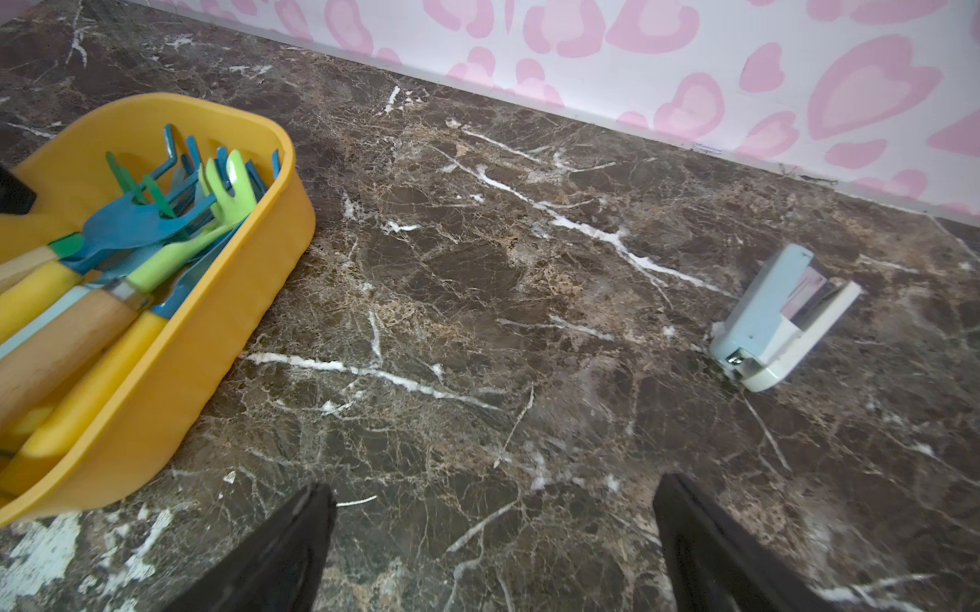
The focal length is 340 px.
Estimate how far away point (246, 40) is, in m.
0.392
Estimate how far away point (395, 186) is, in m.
0.301
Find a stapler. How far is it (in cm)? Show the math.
Location: (774, 326)
Edge pixels: (728, 374), (818, 272)
Size in the image = sqrt((818 - 728)**2 + (374 - 272)**2) = 136 px
Actual size ~ 9.4 cm
Distance = focal length * actual size / size in the image = 340 * 9.4 / 136 = 23.5 cm
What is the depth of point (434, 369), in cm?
23.1
